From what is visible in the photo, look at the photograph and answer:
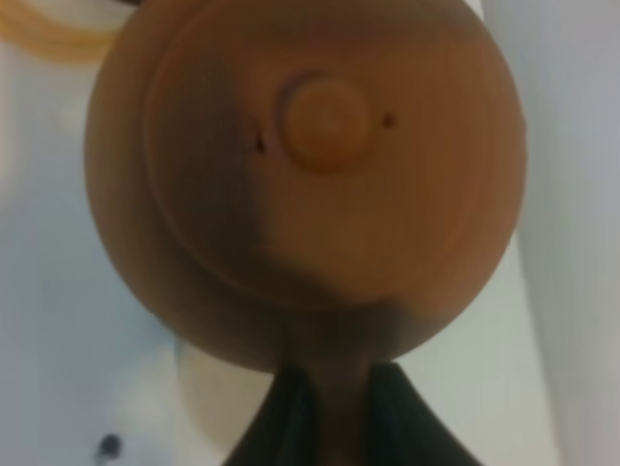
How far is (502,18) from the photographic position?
36.5cm

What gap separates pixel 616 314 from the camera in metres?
0.444

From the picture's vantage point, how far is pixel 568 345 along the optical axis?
18.62 inches

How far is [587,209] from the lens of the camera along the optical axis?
0.420 meters

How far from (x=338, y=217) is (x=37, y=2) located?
0.358ft

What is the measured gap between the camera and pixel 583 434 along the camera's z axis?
1.652 ft

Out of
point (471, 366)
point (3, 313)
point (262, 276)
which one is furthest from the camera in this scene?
point (471, 366)

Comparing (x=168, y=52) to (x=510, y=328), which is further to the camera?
(x=510, y=328)

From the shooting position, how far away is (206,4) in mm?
125

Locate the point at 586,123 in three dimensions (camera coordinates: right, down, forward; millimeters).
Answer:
(171, -67, 396)

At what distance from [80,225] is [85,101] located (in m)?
0.039

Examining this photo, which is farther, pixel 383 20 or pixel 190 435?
pixel 190 435

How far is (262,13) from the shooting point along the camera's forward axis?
126mm

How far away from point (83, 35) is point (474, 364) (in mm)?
302

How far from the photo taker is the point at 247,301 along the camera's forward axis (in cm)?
12.2

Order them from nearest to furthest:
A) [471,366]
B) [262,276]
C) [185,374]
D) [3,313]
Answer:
[262,276] < [3,313] < [185,374] < [471,366]

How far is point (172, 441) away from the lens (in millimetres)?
241

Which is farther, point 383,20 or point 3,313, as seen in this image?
point 3,313

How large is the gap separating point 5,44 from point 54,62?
0.014 meters

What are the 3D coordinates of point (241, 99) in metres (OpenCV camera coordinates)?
(-0.013, -0.026, 0.124)

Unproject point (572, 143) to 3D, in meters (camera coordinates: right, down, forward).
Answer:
(0.166, -0.056, 0.407)

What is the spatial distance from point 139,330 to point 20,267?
1.90 inches

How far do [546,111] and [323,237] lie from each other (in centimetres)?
32.9
